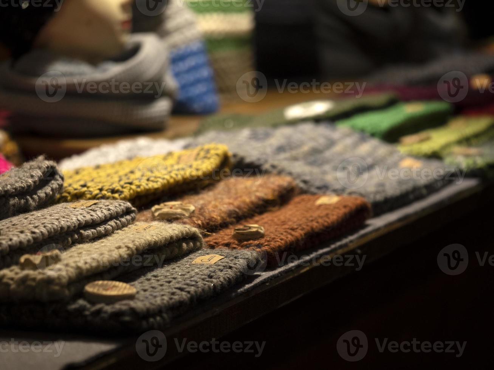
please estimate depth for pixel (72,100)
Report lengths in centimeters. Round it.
About 97 cm.
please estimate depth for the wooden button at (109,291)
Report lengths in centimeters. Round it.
About 63 cm.
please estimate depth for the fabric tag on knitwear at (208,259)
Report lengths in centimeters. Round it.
About 69 cm.
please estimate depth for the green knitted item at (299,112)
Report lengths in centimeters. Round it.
About 101 cm.
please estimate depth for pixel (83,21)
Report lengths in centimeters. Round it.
About 97 cm.
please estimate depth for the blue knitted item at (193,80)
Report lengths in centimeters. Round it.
About 114 cm.
